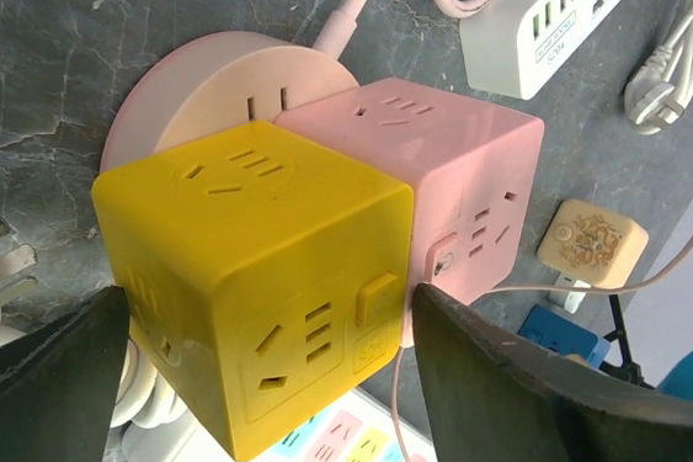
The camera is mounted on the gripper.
Would the pink socket cube at (452, 143) need a longer hook than the beige cube adapter at (593, 242) to pull it in to the camera?
a) yes
b) no
=> b
When the wrist drifts right in the image from above the yellow socket cube at (256, 226), is it going toward or away from the beige cube adapter at (593, 242)?
a) away from
b) toward
=> b
From the camera's view, is the claim 'the yellow socket cube at (256, 226) is not left of the pink socket cube at (452, 143)' mistaken?
a) yes
b) no
=> a
Suppose someone exchanges the positions of the pink socket cube at (452, 143) and the beige cube adapter at (593, 242); where would the pink socket cube at (452, 143) sit relative to the beige cube adapter at (593, 242) in the photo, left or right?
a) right
b) left
=> a
With y growing downward, would a filter keeping objects whose y is smaller than the y of the beige cube adapter at (593, 242) keep the pink socket cube at (452, 143)?
a) no
b) yes
=> b
